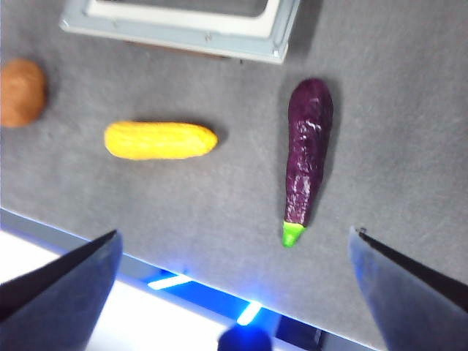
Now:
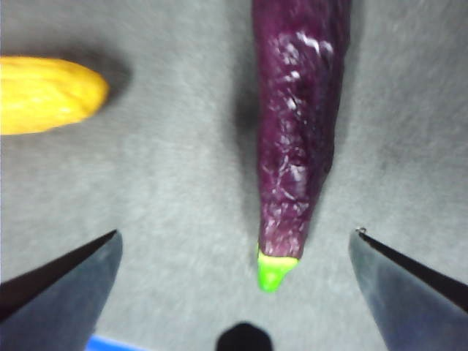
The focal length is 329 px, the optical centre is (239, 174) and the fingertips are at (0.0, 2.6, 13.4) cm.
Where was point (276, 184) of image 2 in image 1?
[294, 184]
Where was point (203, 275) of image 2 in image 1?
[252, 240]
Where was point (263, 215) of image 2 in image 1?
[287, 201]
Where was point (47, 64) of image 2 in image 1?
[194, 127]
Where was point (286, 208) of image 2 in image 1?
[298, 196]
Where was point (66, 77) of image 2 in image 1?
[203, 133]
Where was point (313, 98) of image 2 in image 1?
[312, 147]
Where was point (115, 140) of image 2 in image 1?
[215, 166]
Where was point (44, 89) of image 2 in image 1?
[193, 138]
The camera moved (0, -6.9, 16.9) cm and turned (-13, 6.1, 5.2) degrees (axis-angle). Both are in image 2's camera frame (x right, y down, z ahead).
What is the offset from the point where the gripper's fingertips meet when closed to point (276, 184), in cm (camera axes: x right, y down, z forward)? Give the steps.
Match in image 1: (294, 184)
Lens distortion: small
Corrected for the turn = (294, 184) rotated by (13, -6.1, -5.2) degrees = (256, 105)
Parallax in y = 105 - 184 = -79 px
Pixels from centre = 105 - 174 = -69 px
Depth = (focal length * move down - pixels from centre * move ahead) / parallax = (329 * (-6.9) - (-69) * 16.9) / (-79) = (-2270.1 - (-1166.1)) / (-79) = -1104 / (-79) = 14.0 cm
Right of the camera = (x - centre x) * depth / focal length = (276 - 239) * 14.0 / 329 = 1.6 cm
Down from the camera = (y - centre y) * depth / focal length = (184 - 174) * 14.0 / 329 = 0.4 cm
From the fingertips = (right, down, depth) - fingertips = (1.6, 0.4, 14.0) - (0.0, 2.6, 13.4) = (1.6, -2.2, 0.6) cm
Is that point where the fingertips would close? no
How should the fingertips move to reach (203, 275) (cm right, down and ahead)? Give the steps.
Match in image 1: (252, 240)
Lens distortion: small
Corrected for the turn = (252, 240) rotated by (13, -6.1, -5.2) degrees = (219, 165)
Parallax in y = 165 - 275 = -110 px
Pixels from centre = 165 - 174 = -9 px
Depth = (focal length * move down - pixels from centre * move ahead) / parallax = (329 * (-6.9) - (-9) * 16.9) / (-110) = (-2270.1 - (-152.1)) / (-110) = -2118 / (-110) = 19.3 cm
Right of the camera = (x - centre x) * depth / focal length = (203 - 239) * 19.3 / 329 = -2.1 cm
Down from the camera = (y - centre y) * depth / focal length = (275 - 174) * 19.3 / 329 = 5.9 cm
From the fingertips = (right, down, depth) - fingertips = (-2.1, 5.9, 19.3) - (0.0, 2.6, 13.4) = (-2.1, 3.3, 5.9) cm
Is that point where the fingertips would close? no
